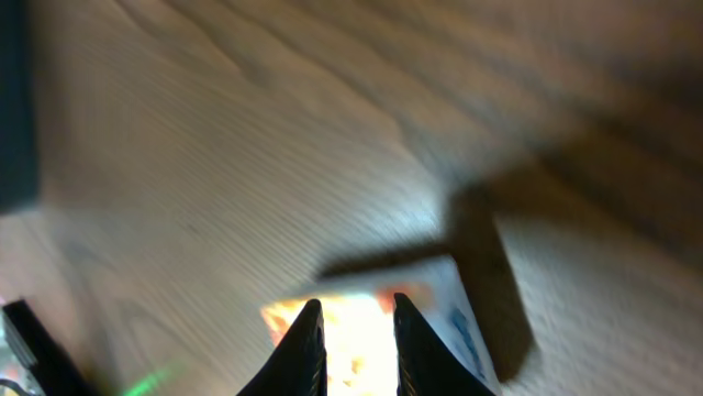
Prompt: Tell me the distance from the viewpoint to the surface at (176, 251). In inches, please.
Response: 8.7

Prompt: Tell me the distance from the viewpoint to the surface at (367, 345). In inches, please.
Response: 5.3

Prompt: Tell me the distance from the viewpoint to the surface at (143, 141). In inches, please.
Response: 8.4

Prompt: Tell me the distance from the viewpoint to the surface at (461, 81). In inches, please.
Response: 4.3

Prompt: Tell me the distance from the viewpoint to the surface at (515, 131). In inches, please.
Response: 4.1

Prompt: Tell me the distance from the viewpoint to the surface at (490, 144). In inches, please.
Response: 4.2

